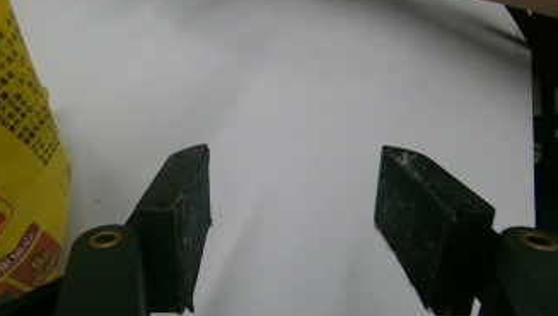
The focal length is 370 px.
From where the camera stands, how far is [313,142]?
0.219 metres

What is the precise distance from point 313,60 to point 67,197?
0.595ft

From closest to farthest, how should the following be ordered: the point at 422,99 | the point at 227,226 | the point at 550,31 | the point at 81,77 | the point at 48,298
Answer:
the point at 48,298 → the point at 227,226 → the point at 81,77 → the point at 422,99 → the point at 550,31

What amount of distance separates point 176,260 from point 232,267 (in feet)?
0.316

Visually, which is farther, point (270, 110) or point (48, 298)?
point (270, 110)

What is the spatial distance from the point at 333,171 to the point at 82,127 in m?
0.136

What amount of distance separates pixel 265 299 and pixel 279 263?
0.060 ft

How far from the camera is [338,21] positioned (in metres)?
0.289

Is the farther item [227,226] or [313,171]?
[313,171]

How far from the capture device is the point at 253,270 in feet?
0.552

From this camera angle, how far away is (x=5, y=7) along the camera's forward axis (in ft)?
0.274

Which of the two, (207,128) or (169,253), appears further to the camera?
(207,128)

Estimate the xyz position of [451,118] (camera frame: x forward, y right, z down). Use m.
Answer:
(0.265, 0.119, -0.027)

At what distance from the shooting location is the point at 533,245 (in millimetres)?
69

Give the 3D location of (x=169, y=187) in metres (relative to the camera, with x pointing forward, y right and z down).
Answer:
(0.081, -0.024, 0.006)

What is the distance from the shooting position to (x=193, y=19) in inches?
9.74

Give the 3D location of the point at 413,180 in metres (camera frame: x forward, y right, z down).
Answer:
(0.087, 0.031, 0.005)

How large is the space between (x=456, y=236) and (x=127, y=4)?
0.790 feet

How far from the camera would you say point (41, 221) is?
112 mm

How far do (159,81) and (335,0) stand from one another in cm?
16.6

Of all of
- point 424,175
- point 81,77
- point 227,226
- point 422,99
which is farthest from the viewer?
point 422,99

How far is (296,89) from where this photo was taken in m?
0.238

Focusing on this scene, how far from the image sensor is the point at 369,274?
0.184 metres
